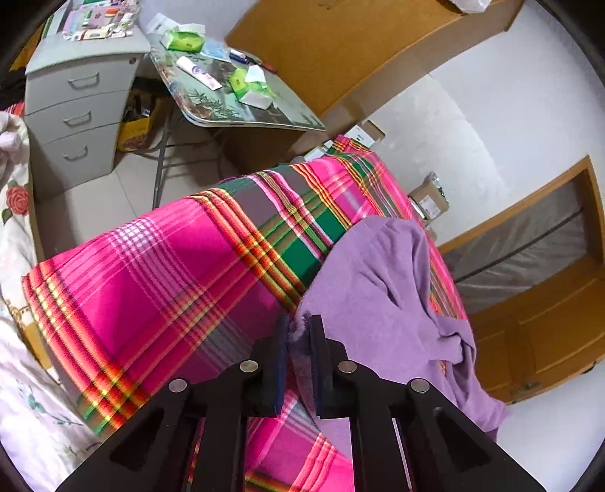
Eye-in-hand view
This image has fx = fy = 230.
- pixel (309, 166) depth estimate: 29 cm.
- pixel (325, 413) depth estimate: 7 cm.
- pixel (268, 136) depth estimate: 103 cm.
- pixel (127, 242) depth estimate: 11 cm.
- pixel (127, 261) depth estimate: 11 cm.
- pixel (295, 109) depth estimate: 70 cm.
